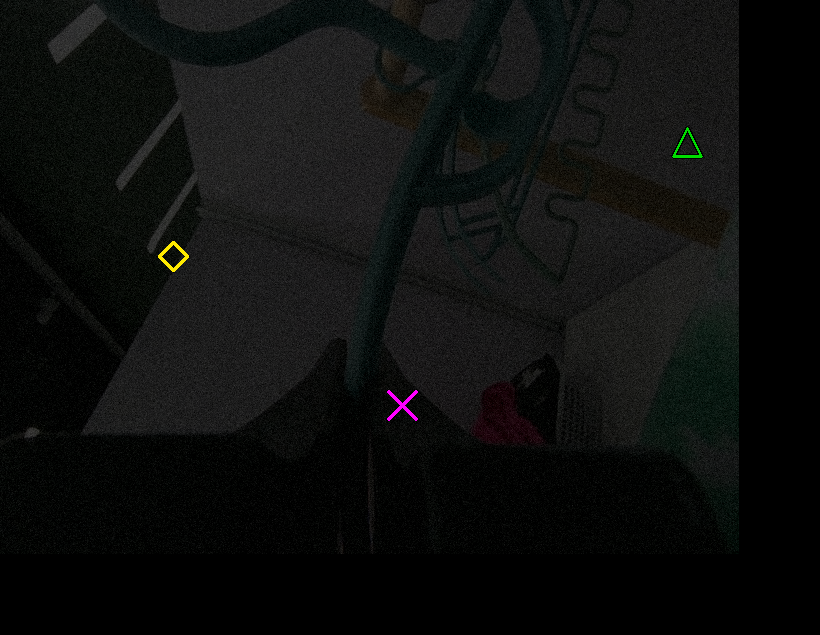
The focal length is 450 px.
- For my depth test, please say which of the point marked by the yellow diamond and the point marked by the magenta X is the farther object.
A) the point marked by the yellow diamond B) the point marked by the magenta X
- A
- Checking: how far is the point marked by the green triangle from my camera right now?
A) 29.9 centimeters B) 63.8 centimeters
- B
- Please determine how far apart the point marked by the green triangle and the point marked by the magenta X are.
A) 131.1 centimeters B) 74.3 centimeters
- B
